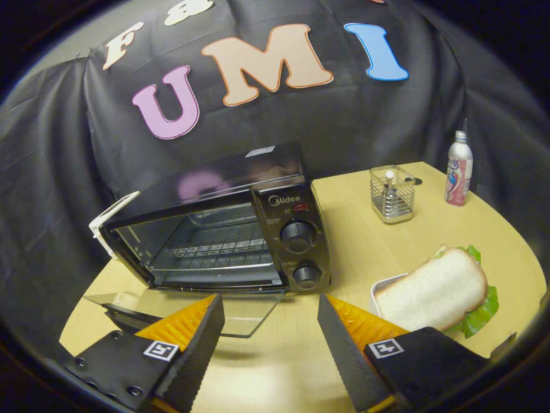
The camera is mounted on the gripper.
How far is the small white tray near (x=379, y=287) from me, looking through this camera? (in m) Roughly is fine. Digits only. 0.24
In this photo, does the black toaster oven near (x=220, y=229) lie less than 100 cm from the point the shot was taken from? yes
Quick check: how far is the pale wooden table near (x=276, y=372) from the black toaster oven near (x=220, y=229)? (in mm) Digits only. 371
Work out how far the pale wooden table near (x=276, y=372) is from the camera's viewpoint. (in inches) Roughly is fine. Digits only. 7
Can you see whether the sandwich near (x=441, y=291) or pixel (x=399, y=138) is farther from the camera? pixel (x=399, y=138)
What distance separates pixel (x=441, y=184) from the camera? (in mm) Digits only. 469
